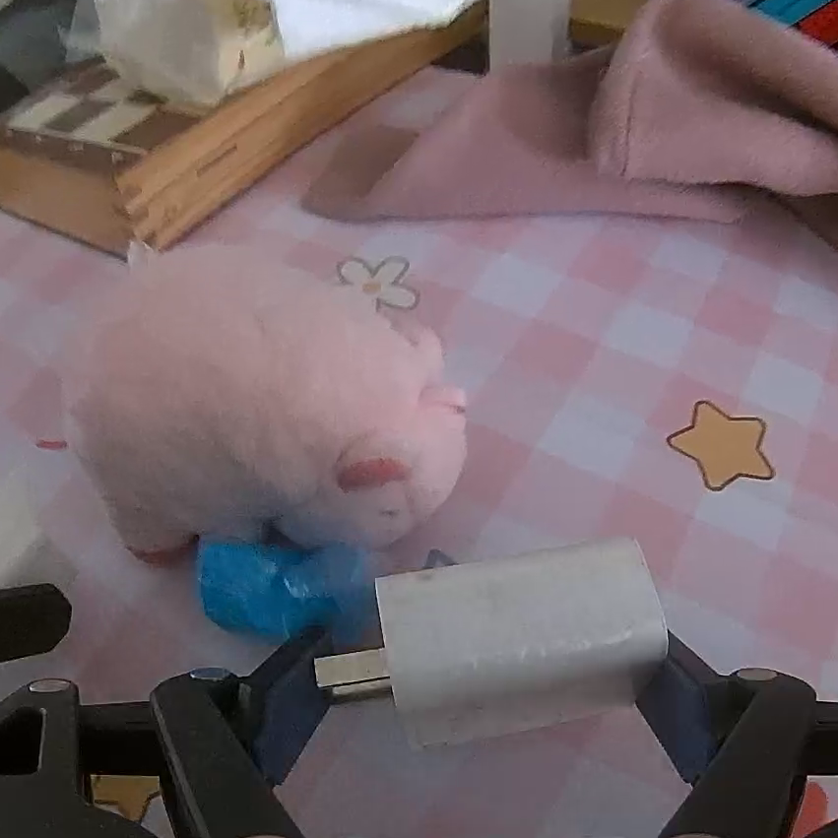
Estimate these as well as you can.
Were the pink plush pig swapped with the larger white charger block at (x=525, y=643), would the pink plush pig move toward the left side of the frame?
No.
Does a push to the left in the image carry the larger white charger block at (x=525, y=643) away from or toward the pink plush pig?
Toward.
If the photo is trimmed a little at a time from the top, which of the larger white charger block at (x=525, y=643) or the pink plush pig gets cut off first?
The pink plush pig.
